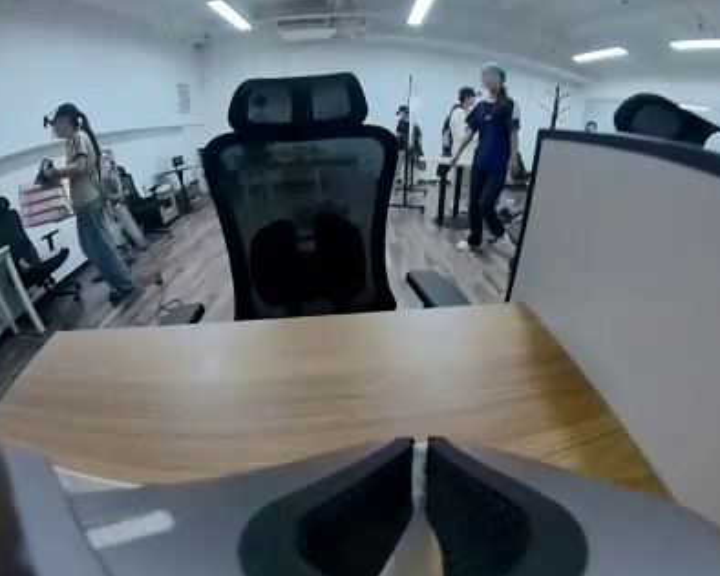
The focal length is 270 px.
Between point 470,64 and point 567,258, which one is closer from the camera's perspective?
point 567,258

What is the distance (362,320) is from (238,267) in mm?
556

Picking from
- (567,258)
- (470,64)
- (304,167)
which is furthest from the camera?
(470,64)

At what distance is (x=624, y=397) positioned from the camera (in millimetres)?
176

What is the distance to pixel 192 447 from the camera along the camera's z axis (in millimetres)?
218

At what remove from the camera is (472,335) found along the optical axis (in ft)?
1.052

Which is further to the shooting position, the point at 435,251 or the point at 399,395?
the point at 435,251

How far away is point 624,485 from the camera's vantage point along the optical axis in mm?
129

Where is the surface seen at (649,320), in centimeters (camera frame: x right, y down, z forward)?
(24.2, 2.5, 15.4)

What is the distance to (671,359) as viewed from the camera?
0.129 meters

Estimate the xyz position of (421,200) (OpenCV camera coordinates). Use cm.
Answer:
(91.7, -138.2, 415.5)

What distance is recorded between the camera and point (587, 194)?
22.5 cm

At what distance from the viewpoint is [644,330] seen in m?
0.160

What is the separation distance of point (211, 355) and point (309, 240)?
523 millimetres

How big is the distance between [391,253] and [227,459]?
2.433 meters

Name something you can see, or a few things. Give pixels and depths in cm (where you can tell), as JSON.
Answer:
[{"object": "grey partition", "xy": [717, 324]}, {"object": "office chair", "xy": [302, 194], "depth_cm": 77.2}]

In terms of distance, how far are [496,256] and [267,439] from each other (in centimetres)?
258.3

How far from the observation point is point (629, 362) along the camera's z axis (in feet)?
0.571
